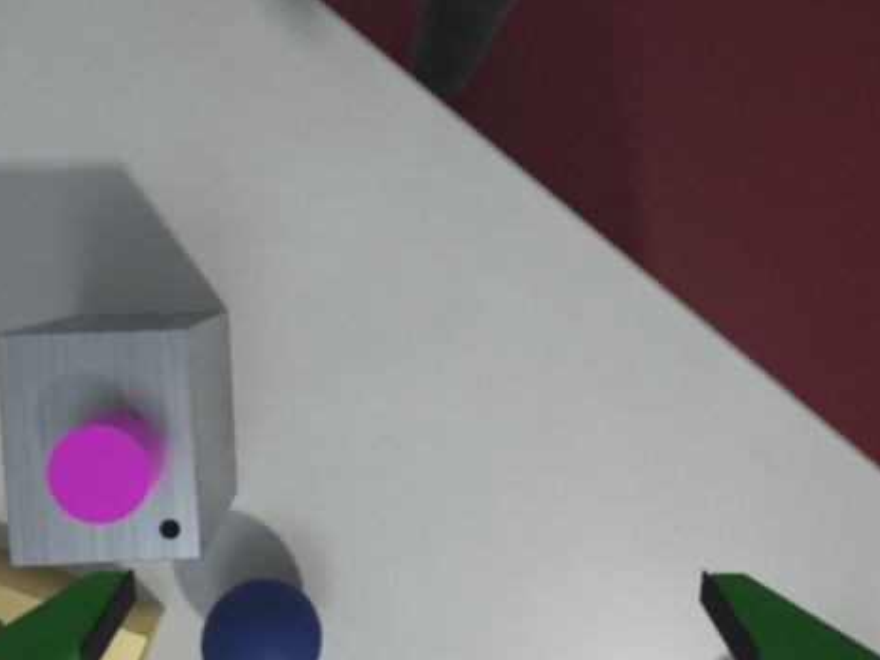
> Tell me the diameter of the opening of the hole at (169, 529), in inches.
0.2
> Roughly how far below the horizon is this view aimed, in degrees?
82
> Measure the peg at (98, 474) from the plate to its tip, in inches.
0.5
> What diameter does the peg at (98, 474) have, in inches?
1.0
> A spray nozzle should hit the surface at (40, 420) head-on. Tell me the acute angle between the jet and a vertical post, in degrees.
0
